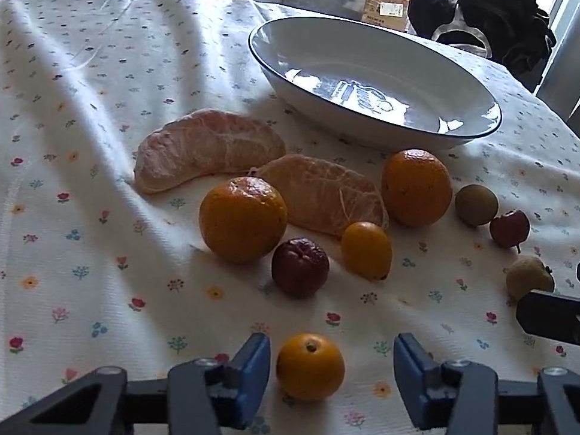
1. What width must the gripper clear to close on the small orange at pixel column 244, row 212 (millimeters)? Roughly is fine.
39 mm
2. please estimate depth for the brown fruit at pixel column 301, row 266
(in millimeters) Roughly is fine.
190 mm
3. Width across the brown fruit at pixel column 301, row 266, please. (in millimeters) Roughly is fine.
25 mm
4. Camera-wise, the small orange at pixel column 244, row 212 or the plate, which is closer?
the small orange
